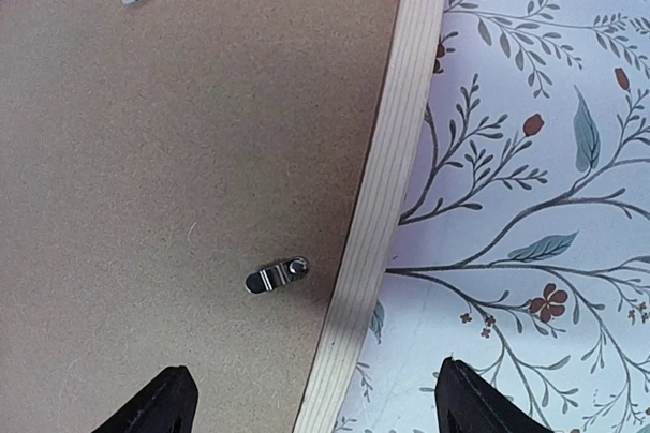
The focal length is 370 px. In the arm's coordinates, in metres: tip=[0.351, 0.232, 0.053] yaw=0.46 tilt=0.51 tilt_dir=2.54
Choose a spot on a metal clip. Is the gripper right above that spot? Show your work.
Metal clip: pixel (291, 270)
Spot straight below the gripper: (335, 345)
Offset right in the image ≈ -0.016 m
Offset up in the image ≈ 0.027 m
Image right, in the arm's axes = (cos(yaw), sin(yaw)) = (cos(0.46), sin(0.46)) = (0.896, 0.444)
Image up, in the arm's axes = (-sin(yaw), cos(yaw)) = (-0.444, 0.896)
Move = offset right * image right + offset up * image up = -0.016 * (0.896, 0.444) + 0.027 * (-0.444, 0.896) = (-0.026, 0.017) m
Goal = tip + move = (0.351, 0.232) + (-0.026, 0.017) = (0.325, 0.249) m
Distance to move = sqrt((-0.026)^2 + 0.017^2) = 0.031 m
Lined up (within 0.02 m)? 0.031 >= 0.02, so no
